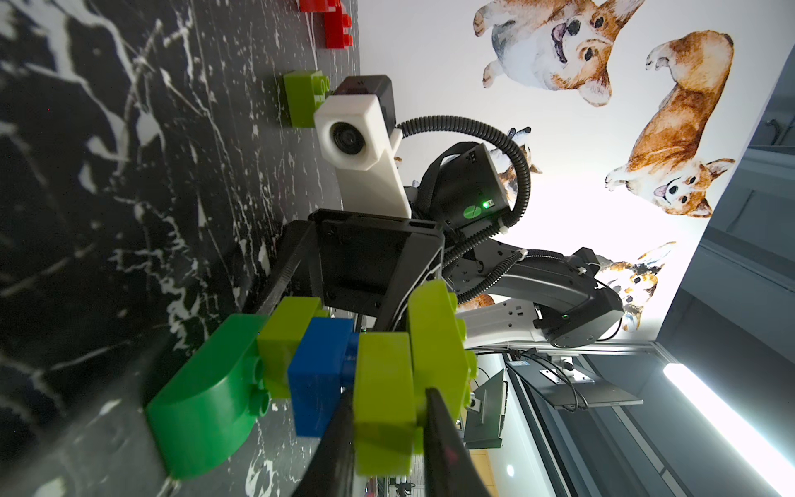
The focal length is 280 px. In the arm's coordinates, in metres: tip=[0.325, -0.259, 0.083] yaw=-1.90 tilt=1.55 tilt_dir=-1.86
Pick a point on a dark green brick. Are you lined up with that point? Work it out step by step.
Dark green brick: at (202, 396)
Where the gripper would land if lowered vertically: (388, 400)
Gap right in the picture ≈ -0.004 m
Gap up in the picture ≈ 0.007 m
Picture right, in the arm's axes = (cos(yaw), sin(yaw)) = (cos(-1.90), sin(-1.90)) = (-0.323, -0.946)
Picture up, in the arm's axes = (-sin(yaw), cos(yaw)) = (0.946, -0.323)
Move = gap right · picture right + gap up · picture up = -0.004 · (-0.323, -0.946) + 0.007 · (0.946, -0.323) = (0.008, 0.002) m
Goal = tip + move = (0.325, -0.259) + (0.008, 0.002) = (0.333, -0.257) m
Length of the move = √(0.008² + 0.002²) = 0.008 m
Lined up (within 0.02 m)? 0.008 < 0.02, so yes
